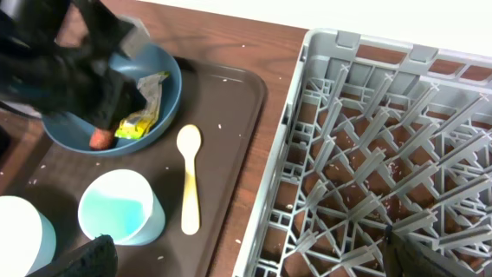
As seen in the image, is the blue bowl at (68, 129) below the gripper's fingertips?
No

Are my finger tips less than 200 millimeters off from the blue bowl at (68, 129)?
No

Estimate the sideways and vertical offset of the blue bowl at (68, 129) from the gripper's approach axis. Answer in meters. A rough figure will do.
Left by 0.25 meters, down by 0.06 meters

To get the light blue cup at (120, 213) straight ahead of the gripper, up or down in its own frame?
Down

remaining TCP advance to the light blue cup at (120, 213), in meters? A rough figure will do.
0.20 meters

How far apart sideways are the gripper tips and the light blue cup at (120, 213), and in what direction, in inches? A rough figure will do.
Left by 6 inches

